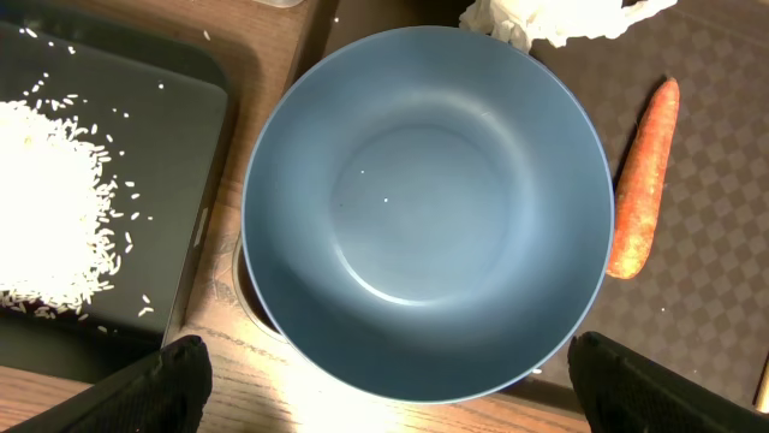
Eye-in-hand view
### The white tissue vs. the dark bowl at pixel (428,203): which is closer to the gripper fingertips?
the dark bowl

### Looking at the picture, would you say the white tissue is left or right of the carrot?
left

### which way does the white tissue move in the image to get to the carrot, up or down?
down

